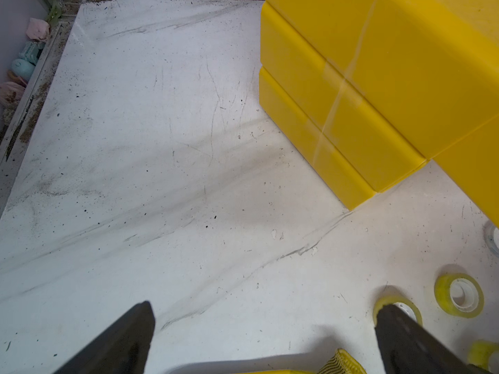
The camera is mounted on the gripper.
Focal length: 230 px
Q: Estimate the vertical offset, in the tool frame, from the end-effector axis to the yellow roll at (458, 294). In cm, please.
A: Move 15.6 centimetres down.
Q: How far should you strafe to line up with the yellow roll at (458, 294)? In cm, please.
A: Probably 23.7 centimetres to the right.
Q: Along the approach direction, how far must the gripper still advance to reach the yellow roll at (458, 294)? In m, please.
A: About 0.139 metres.
